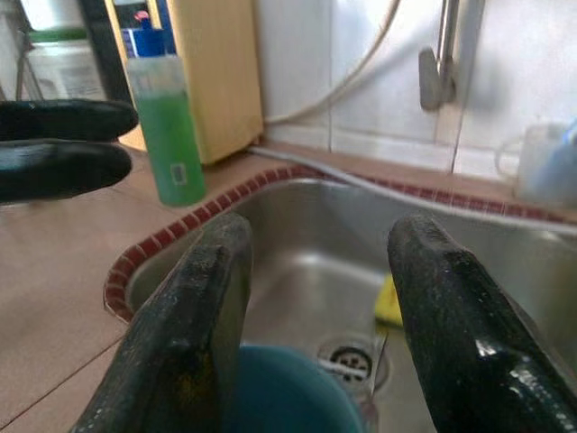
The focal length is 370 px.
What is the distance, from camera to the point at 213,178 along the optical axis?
1.718 feet

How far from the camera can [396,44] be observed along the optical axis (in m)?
0.467

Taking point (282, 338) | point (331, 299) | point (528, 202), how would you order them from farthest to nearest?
point (331, 299) > point (282, 338) > point (528, 202)

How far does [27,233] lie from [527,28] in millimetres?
611

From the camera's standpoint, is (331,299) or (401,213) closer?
(401,213)

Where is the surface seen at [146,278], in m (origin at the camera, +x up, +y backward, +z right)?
(-0.068, -0.374, -0.146)

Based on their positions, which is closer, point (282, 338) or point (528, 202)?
point (528, 202)

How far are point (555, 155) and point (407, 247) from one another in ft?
1.258

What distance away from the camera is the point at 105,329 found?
0.285 metres

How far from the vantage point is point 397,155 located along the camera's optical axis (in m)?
0.534

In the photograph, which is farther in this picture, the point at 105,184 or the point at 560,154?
the point at 560,154

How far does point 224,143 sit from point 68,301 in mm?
301

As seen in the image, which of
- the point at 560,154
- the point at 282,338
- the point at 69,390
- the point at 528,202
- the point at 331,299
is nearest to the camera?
the point at 69,390

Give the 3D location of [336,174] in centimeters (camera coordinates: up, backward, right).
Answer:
(5.3, -51.2, 6.9)

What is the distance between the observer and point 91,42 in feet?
1.842

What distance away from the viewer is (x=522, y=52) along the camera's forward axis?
0.401 metres

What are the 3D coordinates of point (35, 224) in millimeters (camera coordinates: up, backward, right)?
(-15, -445, -311)

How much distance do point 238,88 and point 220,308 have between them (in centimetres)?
52.3

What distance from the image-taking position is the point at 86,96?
0.639 m

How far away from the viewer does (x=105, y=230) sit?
419 mm

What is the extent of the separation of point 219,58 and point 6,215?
1.143 ft

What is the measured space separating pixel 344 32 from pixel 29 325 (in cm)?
49.2

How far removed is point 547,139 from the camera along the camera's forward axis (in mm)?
377
